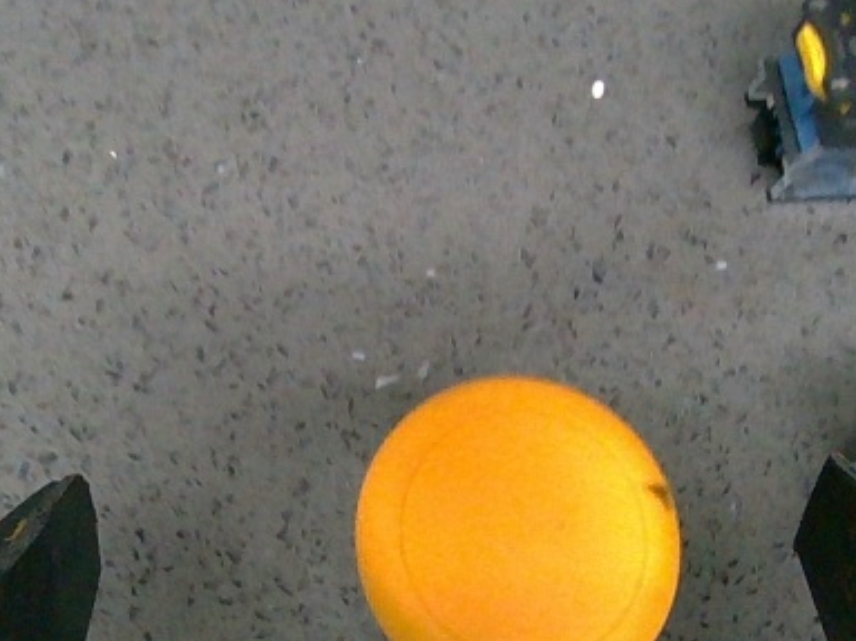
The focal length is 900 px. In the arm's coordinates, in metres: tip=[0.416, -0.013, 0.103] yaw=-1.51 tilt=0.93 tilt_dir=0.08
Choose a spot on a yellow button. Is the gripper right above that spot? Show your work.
Yellow button: at (517, 519)
Going straight down, the gripper lands at: (443, 474)
Error right in the picture ≈ 0.009 m
Error up in the picture ≈ -0.006 m
Picture right, in the arm's axes = (cos(yaw), sin(yaw)) = (cos(-1.51), sin(-1.51)) = (0.061, -0.998)
Picture up, in the arm's axes = (-sin(yaw), cos(yaw)) = (0.998, 0.061)
Move = error right × picture right + error up × picture up = 0.009 × (0.061, -0.998) + (-0.006) × (0.998, 0.061) = (-0.005, -0.009) m
New position = tip + move = (0.416, -0.013) + (-0.005, -0.009) = (0.411, -0.022) m
Length of the move = √((-0.005)² + (-0.009)²) = 0.010 m
Lined up (within 0.02 m)? 0.010 < 0.02, so yes
